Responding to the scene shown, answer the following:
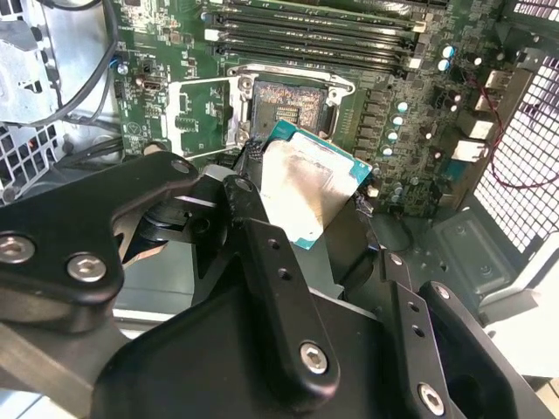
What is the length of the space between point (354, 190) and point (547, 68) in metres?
0.184

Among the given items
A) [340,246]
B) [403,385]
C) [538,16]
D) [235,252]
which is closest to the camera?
[403,385]

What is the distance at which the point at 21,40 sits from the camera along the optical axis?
19.6 centimetres

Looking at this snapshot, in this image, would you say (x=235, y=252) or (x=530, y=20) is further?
(x=530, y=20)

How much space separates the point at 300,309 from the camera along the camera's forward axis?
70 mm

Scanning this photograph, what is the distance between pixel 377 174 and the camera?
317mm

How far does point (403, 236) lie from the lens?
1.064 ft

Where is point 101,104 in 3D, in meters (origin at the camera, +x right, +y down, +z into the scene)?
(-0.153, -0.090, 0.300)

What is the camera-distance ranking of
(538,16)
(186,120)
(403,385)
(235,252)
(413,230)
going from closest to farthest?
1. (403,385)
2. (235,252)
3. (538,16)
4. (186,120)
5. (413,230)

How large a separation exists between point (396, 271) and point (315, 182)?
0.160ft

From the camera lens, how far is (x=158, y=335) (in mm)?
61

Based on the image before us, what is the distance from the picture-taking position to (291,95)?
0.280 metres

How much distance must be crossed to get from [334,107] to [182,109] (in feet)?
0.417

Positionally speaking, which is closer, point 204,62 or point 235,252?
point 235,252

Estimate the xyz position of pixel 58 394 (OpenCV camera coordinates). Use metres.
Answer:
(-0.036, 0.030, 0.056)

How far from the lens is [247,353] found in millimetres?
65

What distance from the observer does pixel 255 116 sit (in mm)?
289

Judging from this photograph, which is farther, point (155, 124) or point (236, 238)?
point (155, 124)

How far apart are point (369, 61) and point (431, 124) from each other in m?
0.079

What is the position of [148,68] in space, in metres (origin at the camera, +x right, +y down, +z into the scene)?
(-0.101, -0.108, 0.267)

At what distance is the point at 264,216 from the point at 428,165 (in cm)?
26.2

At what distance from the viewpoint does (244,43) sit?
258mm

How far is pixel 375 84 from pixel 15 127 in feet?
0.922
